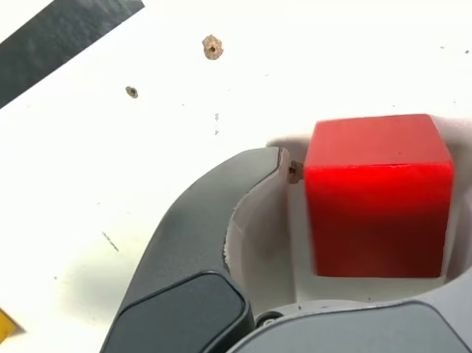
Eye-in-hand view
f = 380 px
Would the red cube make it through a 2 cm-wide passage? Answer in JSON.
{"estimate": false}

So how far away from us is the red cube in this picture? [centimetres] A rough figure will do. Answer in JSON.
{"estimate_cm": 11}

